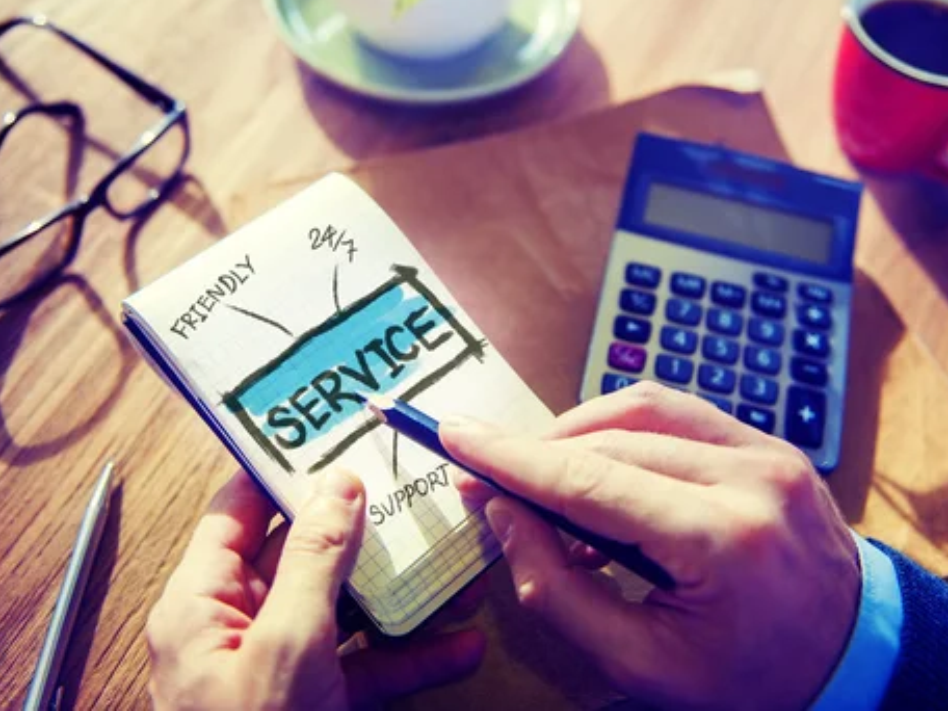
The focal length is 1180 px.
How much is the width of the notepad seen at 319,375?

about 10.3 cm

Distance of the blue pen seen at 581,533 from the lens?

about 35.4 cm

Could you work out the distance between the eyeglasses seen at 67,221 and the calculator seen at 730,287?

about 27.0 cm

